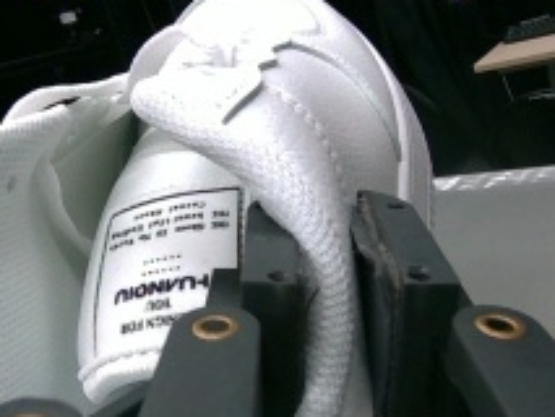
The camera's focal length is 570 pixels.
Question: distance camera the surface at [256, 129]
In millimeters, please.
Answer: About 104 millimeters

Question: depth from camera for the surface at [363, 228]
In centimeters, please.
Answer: About 10.4 centimeters

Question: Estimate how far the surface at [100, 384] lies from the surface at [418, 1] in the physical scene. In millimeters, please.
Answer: About 2313 millimeters

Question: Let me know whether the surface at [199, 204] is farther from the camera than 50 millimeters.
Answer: Yep

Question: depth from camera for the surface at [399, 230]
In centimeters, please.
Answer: About 9.3 centimeters

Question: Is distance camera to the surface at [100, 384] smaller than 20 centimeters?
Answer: Yep

